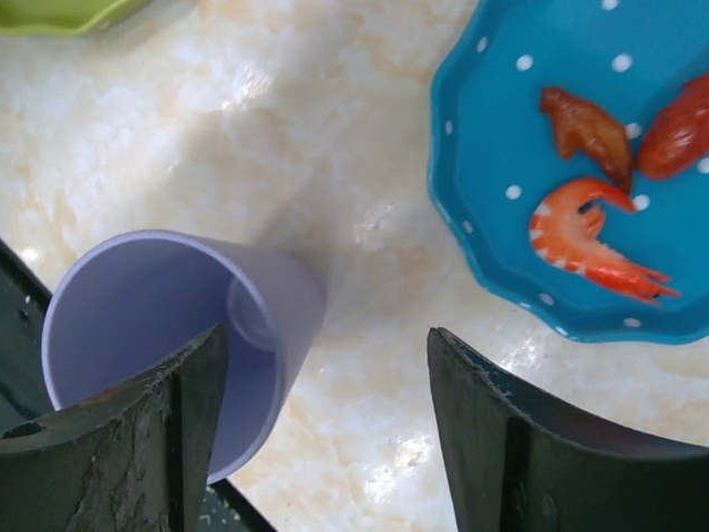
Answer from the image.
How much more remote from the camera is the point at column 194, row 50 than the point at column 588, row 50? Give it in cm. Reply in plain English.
Behind the point at column 588, row 50, at a greater camera distance, sits the point at column 194, row 50, by 3.8 centimetres.
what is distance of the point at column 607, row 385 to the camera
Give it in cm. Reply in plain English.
In this image, the depth of the point at column 607, row 385 is roughly 25.8 centimetres.
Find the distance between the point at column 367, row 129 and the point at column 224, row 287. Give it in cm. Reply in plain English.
Straight-line distance, the point at column 367, row 129 to the point at column 224, row 287: 12.0 centimetres.
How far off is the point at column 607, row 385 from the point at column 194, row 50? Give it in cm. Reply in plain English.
The vector from the point at column 194, row 50 to the point at column 607, row 385 has a length of 29.6 centimetres.
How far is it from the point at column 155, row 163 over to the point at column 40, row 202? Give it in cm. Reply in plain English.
The estimated distance from the point at column 40, row 202 to the point at column 155, row 163 is 8.4 centimetres.
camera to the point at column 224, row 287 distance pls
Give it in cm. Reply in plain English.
Measured from the camera, the point at column 224, row 287 is 27.3 centimetres away.
